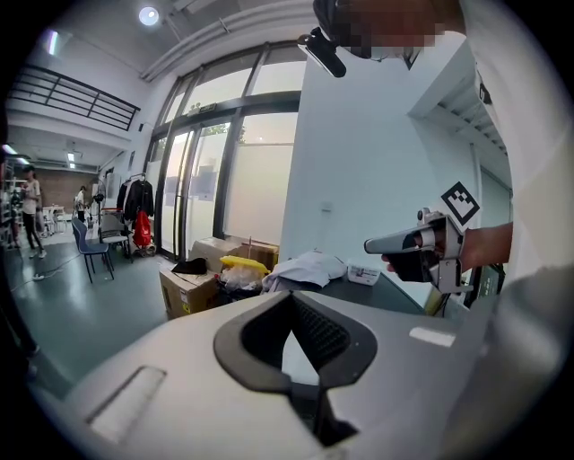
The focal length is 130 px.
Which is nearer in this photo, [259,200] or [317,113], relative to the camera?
[317,113]

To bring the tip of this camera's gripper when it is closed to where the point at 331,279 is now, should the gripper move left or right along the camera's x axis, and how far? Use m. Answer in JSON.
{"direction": "right", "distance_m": 0.184}

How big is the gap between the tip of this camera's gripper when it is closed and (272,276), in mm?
508

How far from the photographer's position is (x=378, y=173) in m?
1.04

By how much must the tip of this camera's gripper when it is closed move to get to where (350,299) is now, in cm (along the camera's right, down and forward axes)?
(21.2, 20.8, 32.5)

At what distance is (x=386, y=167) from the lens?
40.07 inches

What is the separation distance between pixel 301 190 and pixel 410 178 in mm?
1047

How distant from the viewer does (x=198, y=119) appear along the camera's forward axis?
161.4 cm

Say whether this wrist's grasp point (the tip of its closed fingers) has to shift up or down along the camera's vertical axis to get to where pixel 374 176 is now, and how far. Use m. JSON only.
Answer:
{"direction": "up", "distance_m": 0.506}

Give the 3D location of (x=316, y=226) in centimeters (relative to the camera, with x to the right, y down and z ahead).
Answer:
(23.2, -0.7, 117.3)

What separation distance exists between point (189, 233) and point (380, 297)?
7.773 ft

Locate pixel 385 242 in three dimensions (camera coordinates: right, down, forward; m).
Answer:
(0.145, 0.022, 0.181)

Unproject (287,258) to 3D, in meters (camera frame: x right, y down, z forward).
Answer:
(-0.020, 0.278, 1.208)

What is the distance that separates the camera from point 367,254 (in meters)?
1.11

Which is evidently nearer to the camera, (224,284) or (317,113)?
(224,284)

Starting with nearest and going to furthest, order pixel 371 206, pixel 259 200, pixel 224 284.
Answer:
pixel 224 284 < pixel 371 206 < pixel 259 200

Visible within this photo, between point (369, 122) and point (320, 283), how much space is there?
4.834 ft

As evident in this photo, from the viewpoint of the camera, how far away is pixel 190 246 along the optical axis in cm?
185.5

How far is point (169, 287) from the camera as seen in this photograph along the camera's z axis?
0.87m

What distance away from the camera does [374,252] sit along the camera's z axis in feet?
0.64

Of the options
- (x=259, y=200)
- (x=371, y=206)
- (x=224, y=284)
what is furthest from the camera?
(x=259, y=200)

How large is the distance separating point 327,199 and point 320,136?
598 mm

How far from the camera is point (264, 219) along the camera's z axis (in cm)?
159.9

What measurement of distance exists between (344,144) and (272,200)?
96.4cm

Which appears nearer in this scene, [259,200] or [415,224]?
[415,224]

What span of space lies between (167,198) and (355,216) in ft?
9.43

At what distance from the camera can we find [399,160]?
984 millimetres
